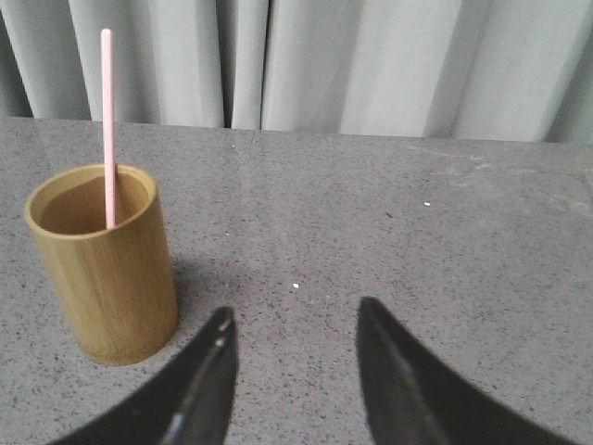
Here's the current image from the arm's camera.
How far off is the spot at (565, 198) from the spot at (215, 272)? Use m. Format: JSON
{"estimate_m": 0.424}
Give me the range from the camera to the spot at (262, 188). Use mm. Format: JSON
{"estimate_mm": 537}
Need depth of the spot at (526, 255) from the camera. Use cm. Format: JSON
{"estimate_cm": 46.6}
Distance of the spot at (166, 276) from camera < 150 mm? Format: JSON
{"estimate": false}
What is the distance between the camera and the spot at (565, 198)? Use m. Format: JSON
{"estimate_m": 0.552}
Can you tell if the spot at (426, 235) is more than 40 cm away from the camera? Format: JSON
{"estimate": true}
